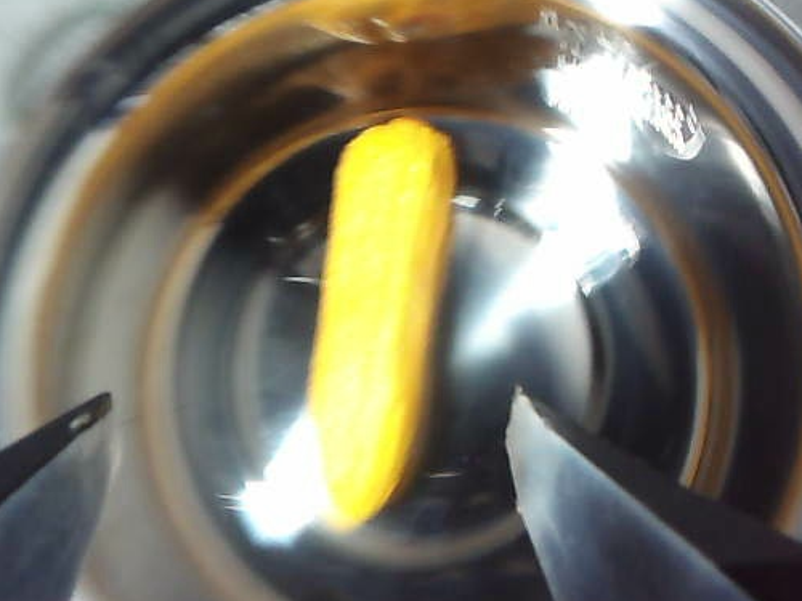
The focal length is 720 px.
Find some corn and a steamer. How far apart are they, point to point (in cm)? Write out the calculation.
Corn: at (385, 306), depth ≈ 22.4 cm
Steamer: at (735, 100), depth ≈ 18.6 cm
Gap across the image ≈ 10.1 cm
Depth gap = 22.4 − 18.6 = 3.8 cm
Total distance = √(gap across the image² + depth gap²) = √(10.1² + 3.8²) = 10.8 cm
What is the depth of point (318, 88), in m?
0.26
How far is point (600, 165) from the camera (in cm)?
25.1
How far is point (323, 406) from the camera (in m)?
0.22
